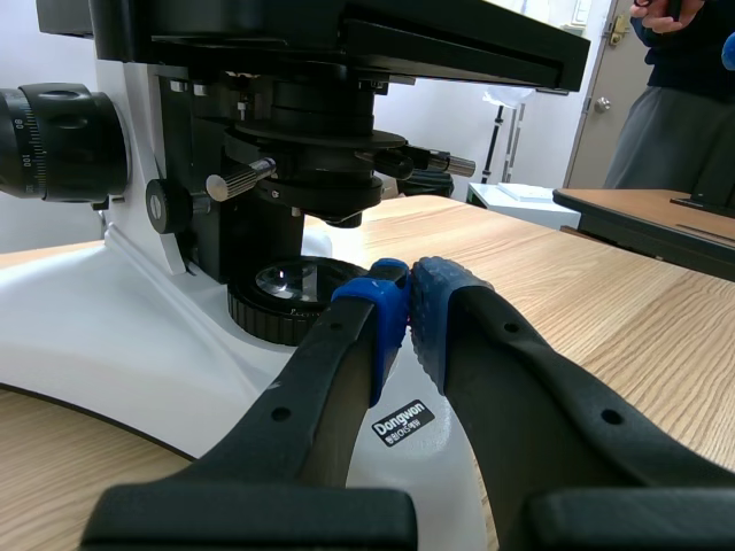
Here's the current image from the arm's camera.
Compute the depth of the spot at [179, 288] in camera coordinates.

198 mm

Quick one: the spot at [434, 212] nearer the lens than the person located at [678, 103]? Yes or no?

yes

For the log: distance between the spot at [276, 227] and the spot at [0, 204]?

1238 mm

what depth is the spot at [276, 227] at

208 mm

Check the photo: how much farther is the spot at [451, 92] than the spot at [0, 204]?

1404 mm

